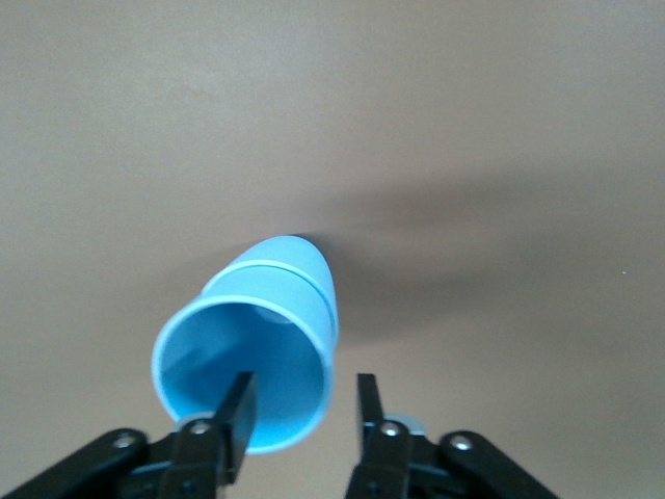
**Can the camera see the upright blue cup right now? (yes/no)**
yes

